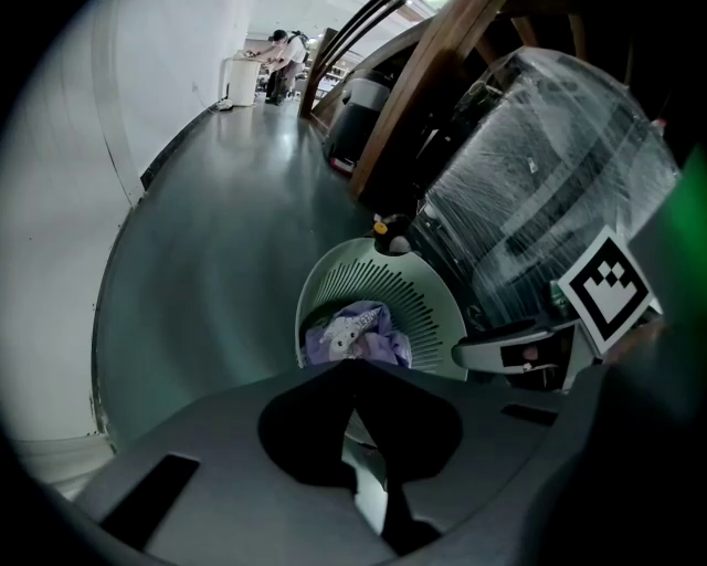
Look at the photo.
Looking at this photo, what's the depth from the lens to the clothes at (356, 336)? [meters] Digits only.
0.385
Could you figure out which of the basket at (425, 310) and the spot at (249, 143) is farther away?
spot at (249, 143)
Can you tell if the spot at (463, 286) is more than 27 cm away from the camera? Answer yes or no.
Yes.
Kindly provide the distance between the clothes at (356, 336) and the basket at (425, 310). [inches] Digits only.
7.2
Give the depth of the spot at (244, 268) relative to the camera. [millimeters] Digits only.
496
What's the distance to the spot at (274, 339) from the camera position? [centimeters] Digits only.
42.7
